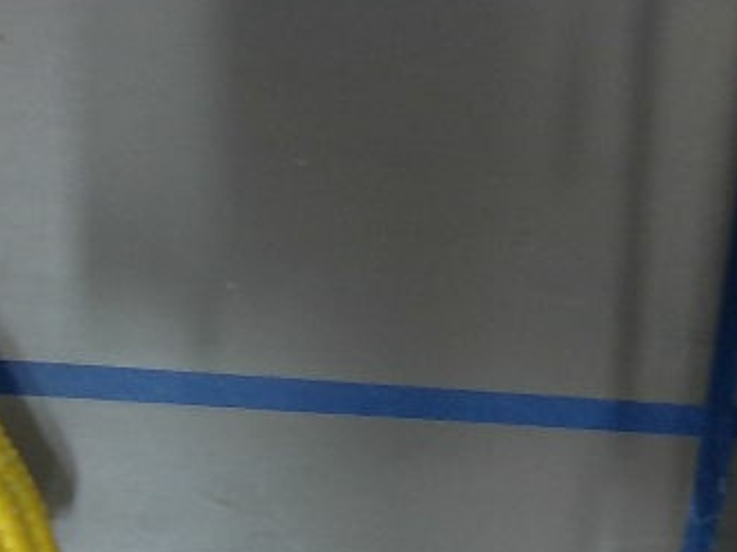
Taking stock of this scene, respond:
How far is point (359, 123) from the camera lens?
26.9 cm

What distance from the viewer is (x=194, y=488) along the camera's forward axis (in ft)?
0.913

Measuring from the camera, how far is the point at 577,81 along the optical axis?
0.270 meters

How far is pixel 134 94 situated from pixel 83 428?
8.9cm

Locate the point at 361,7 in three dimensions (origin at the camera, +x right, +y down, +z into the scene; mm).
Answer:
(-2, -67, 264)

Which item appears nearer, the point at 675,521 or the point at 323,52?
the point at 323,52

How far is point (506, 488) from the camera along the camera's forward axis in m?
0.285

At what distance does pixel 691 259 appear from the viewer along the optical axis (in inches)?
10.99

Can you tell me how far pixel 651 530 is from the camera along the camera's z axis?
0.950 ft

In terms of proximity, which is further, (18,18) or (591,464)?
(591,464)

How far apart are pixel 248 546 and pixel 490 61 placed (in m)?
0.146

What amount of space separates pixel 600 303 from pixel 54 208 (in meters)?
0.146

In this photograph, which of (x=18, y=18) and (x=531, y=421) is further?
(x=531, y=421)

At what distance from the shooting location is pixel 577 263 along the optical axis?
277 millimetres

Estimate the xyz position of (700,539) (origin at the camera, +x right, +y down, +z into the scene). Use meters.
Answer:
(0.094, 0.075, 0.292)

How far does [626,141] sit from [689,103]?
0.72 inches

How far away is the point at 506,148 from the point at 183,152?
83mm

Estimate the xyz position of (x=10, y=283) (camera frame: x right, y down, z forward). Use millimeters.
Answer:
(-93, 2, 266)

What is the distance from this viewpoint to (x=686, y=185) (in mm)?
276

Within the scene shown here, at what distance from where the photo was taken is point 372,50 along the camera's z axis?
26.6 centimetres
